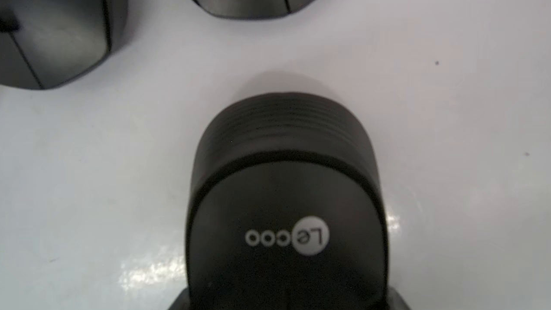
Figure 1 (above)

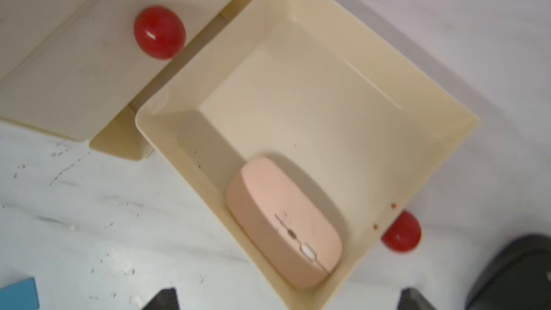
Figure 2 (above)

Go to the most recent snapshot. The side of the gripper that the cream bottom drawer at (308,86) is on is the right.
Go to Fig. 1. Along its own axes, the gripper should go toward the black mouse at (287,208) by 0.1 centimeters to the left and 4.3 centimeters up.
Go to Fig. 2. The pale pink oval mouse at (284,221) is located 14.1 centimeters from the end effector's fingertips.
